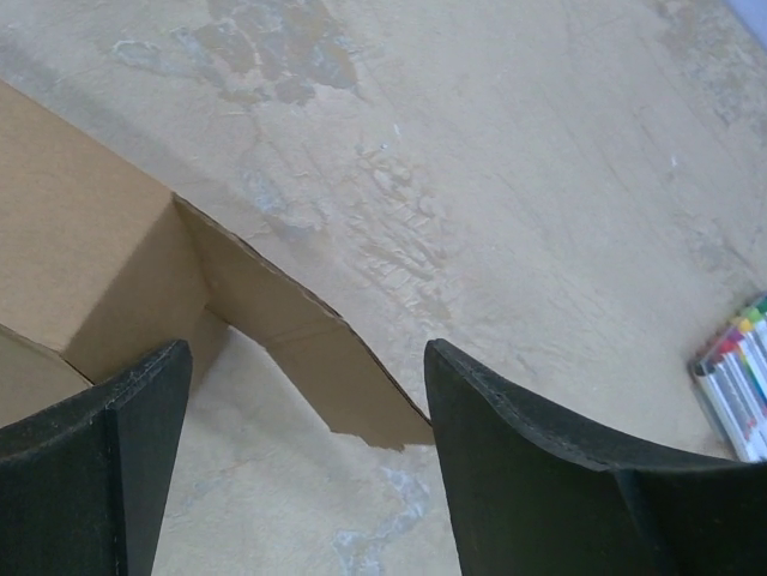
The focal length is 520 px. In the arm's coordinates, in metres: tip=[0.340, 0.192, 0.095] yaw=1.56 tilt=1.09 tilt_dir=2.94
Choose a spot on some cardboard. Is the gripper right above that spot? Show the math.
Cardboard: pixel (7, 263)
Spot straight below the gripper: (243, 360)
Error right in the image ≈ -0.074 m
Error up in the image ≈ 0.017 m
Image right, in the arm's axes = (cos(yaw), sin(yaw)) = (cos(1.56), sin(1.56)) = (0.011, 1.000)
Image up, in the arm's axes = (-sin(yaw), cos(yaw)) = (-1.000, 0.011)
Move = error right · image right + error up · image up = -0.074 · (0.011, 1.000) + 0.017 · (-1.000, 0.011) = (-0.018, -0.074) m
New position = tip + move = (0.340, 0.192) + (-0.018, -0.074) = (0.322, 0.118) m
Distance to move = √((-0.018)² + (-0.074)²) = 0.076 m
Lined up (within 0.02 m)? 0.076 ≥ 0.02, so no
